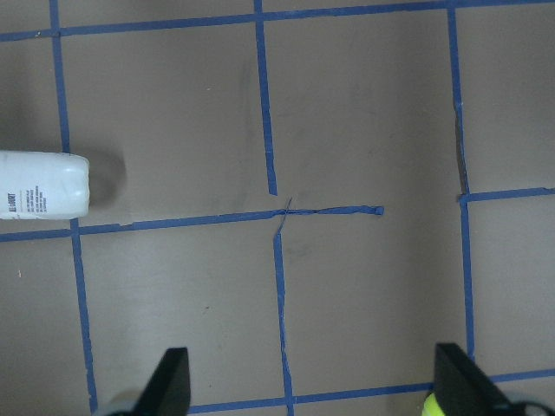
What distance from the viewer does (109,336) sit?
0.499 metres

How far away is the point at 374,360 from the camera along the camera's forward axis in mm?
514

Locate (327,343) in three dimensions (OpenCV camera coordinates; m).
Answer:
(0.062, 0.170, 0.511)

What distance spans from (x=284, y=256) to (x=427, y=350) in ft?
0.723

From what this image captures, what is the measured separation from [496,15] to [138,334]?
1.959 feet

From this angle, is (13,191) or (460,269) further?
(460,269)

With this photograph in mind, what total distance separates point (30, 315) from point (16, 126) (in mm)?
232

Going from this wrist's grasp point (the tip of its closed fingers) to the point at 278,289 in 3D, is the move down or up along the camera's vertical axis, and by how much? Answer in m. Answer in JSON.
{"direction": "down", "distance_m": 0.043}

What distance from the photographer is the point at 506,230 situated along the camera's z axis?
20.17 inches

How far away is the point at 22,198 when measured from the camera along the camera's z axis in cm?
41.6

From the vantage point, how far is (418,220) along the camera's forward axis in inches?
19.98

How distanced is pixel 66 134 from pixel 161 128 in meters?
0.115

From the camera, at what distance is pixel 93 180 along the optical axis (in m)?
0.489

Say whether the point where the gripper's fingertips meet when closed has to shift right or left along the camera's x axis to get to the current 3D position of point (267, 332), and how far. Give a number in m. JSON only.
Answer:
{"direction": "left", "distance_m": 0.026}

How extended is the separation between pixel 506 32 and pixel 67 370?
69.1 cm

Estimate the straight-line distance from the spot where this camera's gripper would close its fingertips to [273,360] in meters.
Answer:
0.374

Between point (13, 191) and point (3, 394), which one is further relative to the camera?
point (3, 394)

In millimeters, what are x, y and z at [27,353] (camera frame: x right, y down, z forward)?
(-311, 178, 496)

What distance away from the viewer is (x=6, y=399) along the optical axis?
49.8cm

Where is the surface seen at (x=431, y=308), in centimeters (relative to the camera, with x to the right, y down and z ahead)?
(19.5, 12.6, 51.4)

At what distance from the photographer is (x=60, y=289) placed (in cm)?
49.4

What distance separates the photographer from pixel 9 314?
493 millimetres

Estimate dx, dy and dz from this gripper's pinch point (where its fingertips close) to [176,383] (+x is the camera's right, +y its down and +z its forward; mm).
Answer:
(-45, -2, -32)

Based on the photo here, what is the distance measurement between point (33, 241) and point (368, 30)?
48.4 cm

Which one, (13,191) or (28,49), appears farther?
(28,49)
